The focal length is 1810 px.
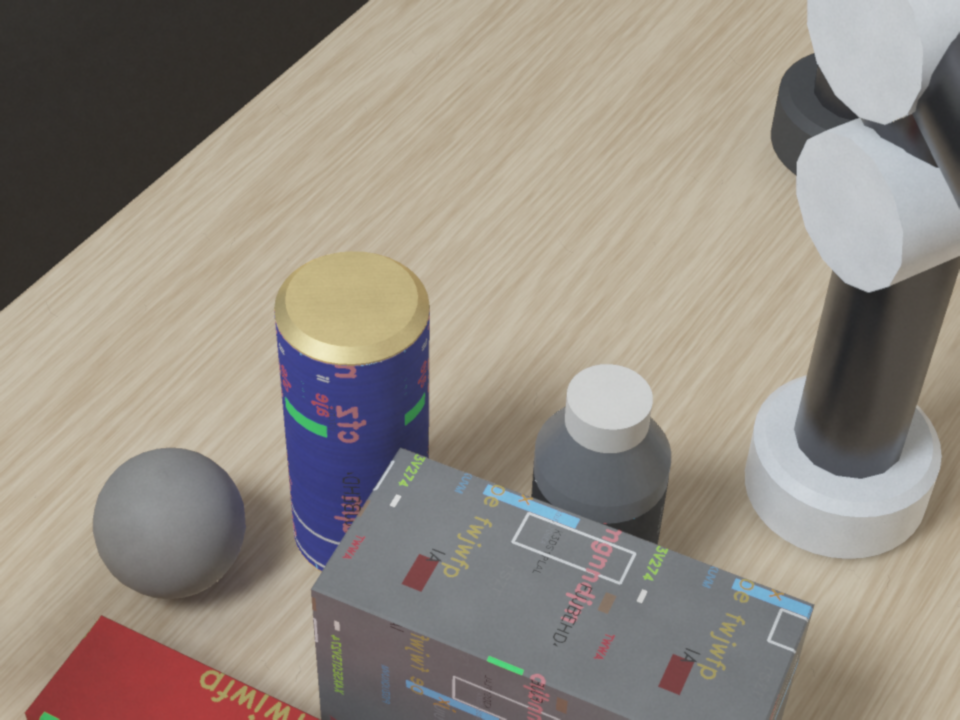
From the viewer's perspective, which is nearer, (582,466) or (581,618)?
(581,618)

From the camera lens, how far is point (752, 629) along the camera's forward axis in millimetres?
575

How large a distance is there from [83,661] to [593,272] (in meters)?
0.301

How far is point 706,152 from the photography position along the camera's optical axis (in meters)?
0.868

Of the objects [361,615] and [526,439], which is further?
[526,439]

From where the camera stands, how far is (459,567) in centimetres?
58.8

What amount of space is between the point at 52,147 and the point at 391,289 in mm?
382

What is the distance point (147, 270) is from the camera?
31.75 inches

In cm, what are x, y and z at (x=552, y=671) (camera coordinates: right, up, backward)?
(2.3, -9.7, -56.3)

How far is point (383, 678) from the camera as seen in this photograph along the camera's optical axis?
1.977 feet

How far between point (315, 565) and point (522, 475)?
9.6 centimetres

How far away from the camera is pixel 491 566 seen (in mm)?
589

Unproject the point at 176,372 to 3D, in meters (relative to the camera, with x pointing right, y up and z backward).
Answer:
(-0.129, -0.005, -0.767)

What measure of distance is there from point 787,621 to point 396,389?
0.152 metres

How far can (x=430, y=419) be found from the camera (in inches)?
29.64

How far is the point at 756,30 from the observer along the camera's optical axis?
0.933 meters

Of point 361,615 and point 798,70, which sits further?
point 798,70
